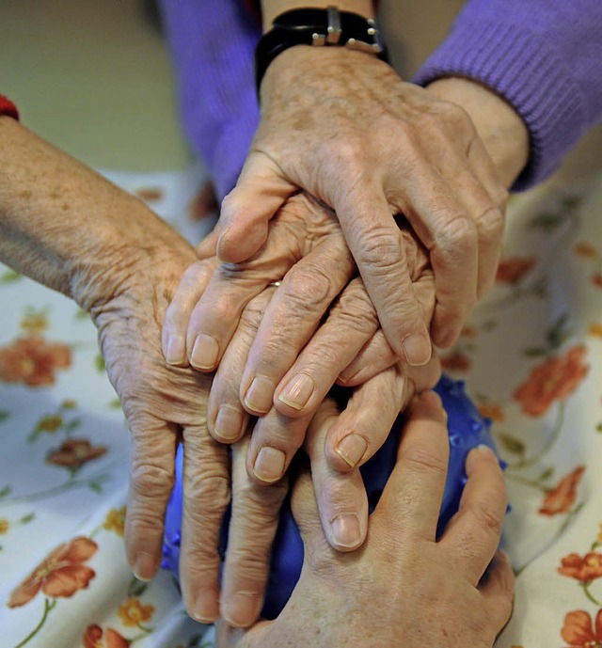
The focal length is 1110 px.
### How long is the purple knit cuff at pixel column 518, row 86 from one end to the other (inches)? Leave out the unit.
3.3

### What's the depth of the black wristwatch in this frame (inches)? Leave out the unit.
22.0

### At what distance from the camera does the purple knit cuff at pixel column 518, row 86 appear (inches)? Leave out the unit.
21.9

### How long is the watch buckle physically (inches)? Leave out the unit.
0.8

